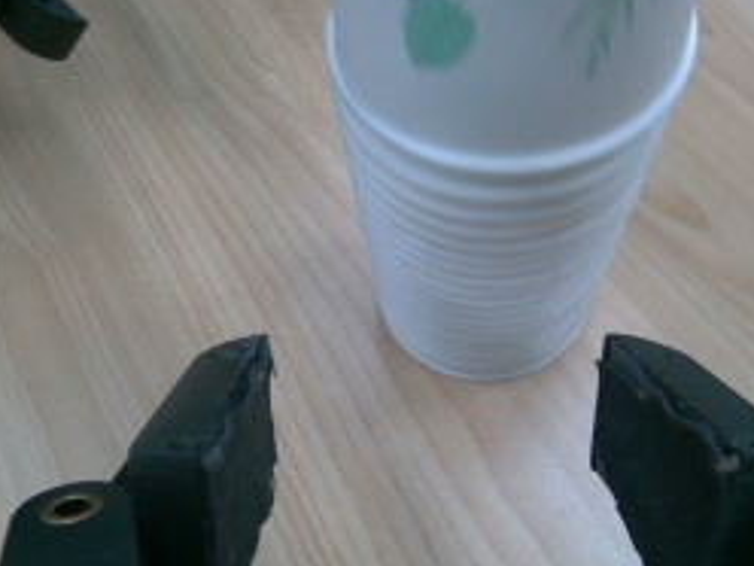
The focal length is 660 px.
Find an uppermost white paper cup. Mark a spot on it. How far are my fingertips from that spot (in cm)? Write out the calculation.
Where the fingertips would meet: at (434, 388), depth ≈ 11.2 cm
Uppermost white paper cup: at (506, 68), depth ≈ 10.4 cm
Forward = object depth − fingertip depth = 10.4 − 11.2 = -0.8 cm
Right of the fingertips ≈ 1.1 cm
Down from the fingertips ≈ -5.1 cm
Total distance = √(forward² + right² + down²) = √((-0.8)² + 1.1² + (-5.1)²) = 5.3 cm
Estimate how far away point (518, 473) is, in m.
0.20
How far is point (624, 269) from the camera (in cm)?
22.7
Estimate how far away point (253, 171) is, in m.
0.26
